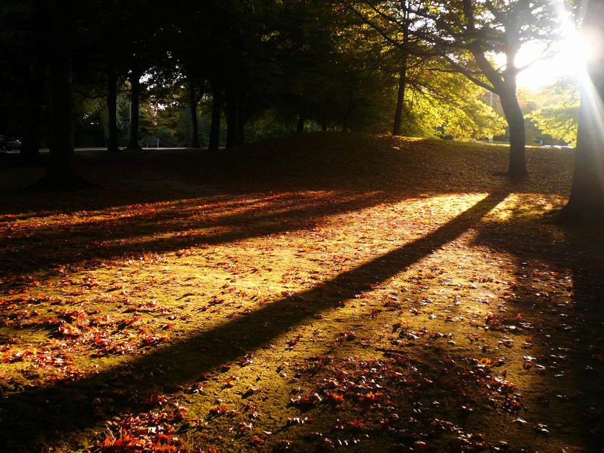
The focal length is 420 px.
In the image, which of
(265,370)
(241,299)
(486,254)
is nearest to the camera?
(265,370)

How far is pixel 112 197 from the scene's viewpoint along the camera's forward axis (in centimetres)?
1346

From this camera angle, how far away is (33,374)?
3.70 m

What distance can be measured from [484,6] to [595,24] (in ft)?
21.1

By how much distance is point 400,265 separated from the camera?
294 inches

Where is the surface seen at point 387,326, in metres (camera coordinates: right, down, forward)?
(1.04, 1.21, 5.08)

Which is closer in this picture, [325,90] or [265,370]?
[265,370]

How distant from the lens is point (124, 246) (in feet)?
26.3

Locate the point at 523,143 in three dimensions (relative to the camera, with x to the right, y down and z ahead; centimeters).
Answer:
(915, -342, 1751)

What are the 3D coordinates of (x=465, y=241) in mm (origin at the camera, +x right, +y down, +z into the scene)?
(3521, 325, 9123)

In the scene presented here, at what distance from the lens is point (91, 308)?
17.1 feet

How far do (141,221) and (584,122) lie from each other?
10.7m

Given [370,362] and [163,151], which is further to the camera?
[163,151]

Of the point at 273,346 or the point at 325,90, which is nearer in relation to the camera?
the point at 273,346

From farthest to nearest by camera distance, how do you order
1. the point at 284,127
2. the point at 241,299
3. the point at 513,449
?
the point at 284,127 → the point at 241,299 → the point at 513,449

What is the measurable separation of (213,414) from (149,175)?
17970mm

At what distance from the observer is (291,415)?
3.49 meters

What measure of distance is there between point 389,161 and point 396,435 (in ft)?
57.0

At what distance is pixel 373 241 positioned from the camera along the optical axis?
909 centimetres

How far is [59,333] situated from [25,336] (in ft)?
1.05

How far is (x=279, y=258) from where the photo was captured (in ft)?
25.4

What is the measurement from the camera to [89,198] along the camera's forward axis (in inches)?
514

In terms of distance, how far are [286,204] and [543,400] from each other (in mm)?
10202
